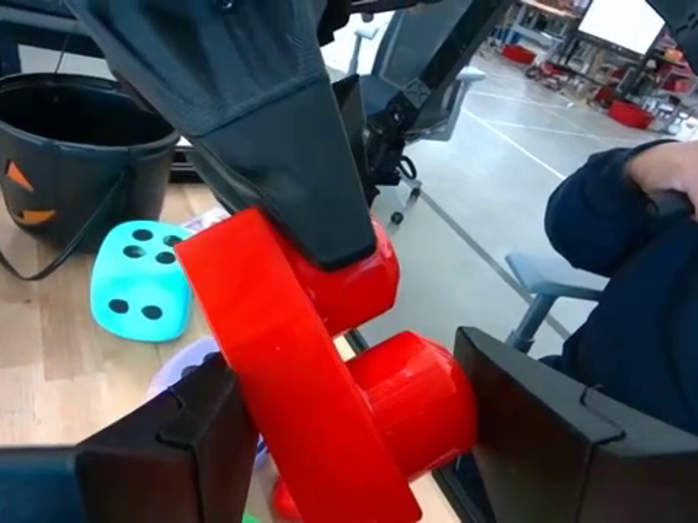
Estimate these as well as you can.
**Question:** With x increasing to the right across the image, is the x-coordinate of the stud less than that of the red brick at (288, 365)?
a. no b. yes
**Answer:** a

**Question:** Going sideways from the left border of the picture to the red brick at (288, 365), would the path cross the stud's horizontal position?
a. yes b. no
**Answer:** b

